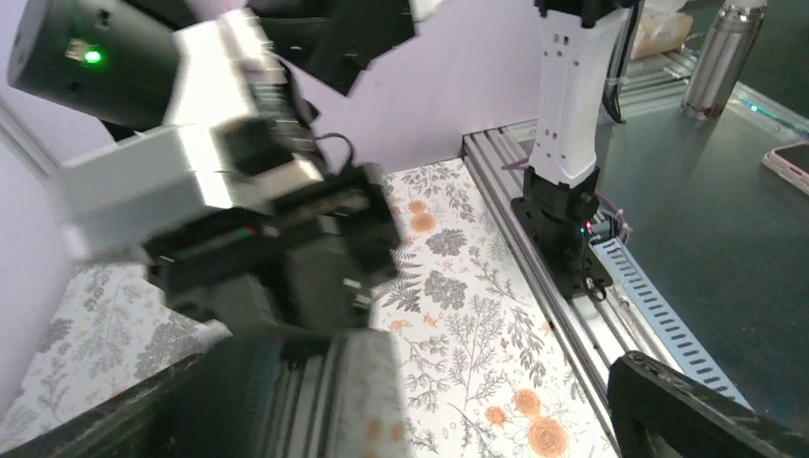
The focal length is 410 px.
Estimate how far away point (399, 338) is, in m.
0.54
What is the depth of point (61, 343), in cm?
59.0
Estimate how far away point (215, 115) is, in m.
0.11
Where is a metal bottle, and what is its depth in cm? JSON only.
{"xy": [712, 73], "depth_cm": 72.1}
